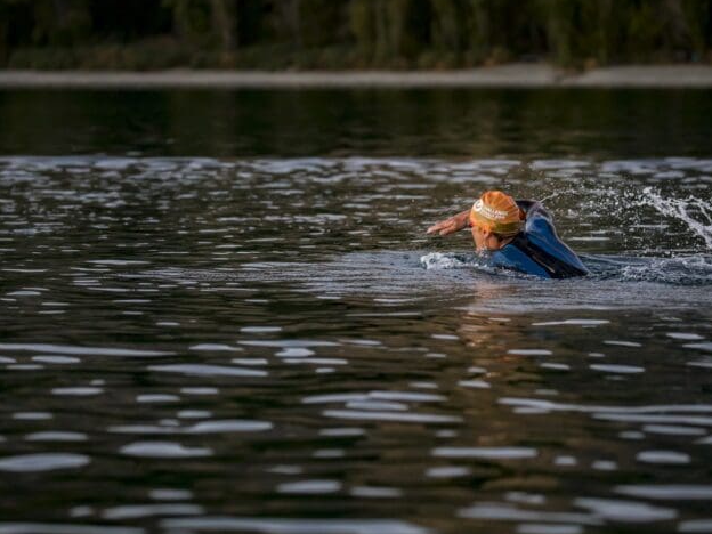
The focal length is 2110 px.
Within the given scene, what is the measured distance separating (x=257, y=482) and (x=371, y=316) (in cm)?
623

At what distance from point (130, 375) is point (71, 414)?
1407 millimetres

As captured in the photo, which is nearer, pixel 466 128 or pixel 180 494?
pixel 180 494

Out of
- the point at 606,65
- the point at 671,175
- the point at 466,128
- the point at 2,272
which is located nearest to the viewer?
the point at 2,272

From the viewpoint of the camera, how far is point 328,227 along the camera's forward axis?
25.5 meters

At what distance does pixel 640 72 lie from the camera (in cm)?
7776

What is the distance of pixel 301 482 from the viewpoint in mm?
10847

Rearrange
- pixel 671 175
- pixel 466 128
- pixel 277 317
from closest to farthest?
pixel 277 317 → pixel 671 175 → pixel 466 128

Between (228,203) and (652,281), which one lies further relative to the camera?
(228,203)

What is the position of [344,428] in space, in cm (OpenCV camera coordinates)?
(-7, 94, 1227)

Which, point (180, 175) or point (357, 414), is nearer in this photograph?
point (357, 414)

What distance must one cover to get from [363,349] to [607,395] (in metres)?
2.49

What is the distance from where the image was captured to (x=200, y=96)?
2921 inches

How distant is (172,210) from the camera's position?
28475 millimetres

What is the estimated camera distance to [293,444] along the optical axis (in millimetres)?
11800

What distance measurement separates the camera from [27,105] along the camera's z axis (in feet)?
219

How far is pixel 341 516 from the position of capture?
1012 centimetres

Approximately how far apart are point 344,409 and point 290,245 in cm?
1030

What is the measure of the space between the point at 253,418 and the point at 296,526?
8.79ft

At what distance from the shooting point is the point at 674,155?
3988cm

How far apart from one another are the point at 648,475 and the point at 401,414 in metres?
2.11

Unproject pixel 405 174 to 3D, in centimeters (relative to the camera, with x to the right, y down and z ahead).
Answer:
(85, -159, 3609)

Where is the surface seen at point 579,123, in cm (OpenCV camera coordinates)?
(549, -352, 5188)
